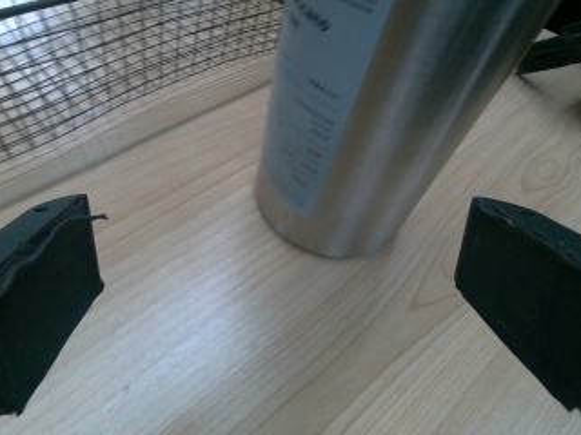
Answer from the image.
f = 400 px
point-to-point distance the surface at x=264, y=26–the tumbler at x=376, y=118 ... 24.1 cm
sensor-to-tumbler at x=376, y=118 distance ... 14.2 cm
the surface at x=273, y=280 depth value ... 19.6 cm
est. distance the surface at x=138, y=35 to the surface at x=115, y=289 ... 22.1 cm
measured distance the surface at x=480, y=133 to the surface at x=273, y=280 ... 19.5 cm
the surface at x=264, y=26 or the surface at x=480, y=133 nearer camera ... The surface at x=480, y=133
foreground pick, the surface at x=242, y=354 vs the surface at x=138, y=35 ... The surface at x=242, y=354
